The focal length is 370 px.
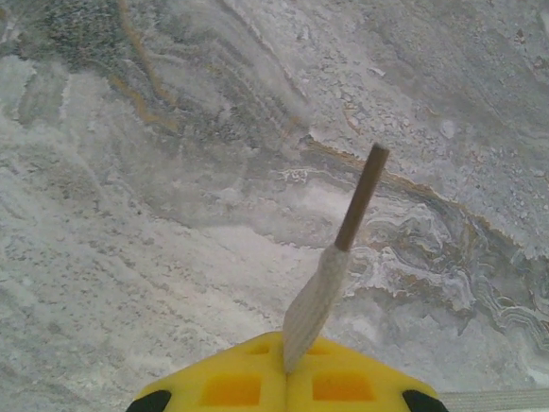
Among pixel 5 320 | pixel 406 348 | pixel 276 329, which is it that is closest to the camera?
pixel 5 320

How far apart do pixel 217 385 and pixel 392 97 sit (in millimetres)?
162

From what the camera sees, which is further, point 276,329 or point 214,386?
point 276,329

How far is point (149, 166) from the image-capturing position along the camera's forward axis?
14.2 centimetres

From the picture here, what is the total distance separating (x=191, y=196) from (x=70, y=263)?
0.049 m

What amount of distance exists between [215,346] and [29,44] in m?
0.130

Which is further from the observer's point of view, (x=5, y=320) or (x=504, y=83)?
(x=504, y=83)

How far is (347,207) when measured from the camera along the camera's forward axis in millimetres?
177

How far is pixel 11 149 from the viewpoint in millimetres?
124

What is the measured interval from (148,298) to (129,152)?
56 mm

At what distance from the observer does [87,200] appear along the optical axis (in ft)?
0.438

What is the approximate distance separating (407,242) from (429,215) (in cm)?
2.0

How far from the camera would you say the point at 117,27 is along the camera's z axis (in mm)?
136

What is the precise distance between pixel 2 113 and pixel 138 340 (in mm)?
92

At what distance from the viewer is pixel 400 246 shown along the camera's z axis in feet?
0.624

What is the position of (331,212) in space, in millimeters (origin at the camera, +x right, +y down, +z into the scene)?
(27, 3, 173)

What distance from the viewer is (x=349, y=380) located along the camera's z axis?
7.0 cm

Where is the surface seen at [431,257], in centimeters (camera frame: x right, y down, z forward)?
(8.5, 2.8, 19.9)

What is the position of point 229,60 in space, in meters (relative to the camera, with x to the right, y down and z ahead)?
(-0.019, -0.059, 0.153)

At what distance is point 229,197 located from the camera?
0.154 metres

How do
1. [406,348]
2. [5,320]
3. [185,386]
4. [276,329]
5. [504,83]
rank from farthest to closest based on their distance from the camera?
[504,83] > [406,348] > [276,329] > [5,320] > [185,386]

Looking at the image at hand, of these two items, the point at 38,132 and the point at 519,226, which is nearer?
the point at 38,132

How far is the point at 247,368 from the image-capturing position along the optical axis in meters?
0.070
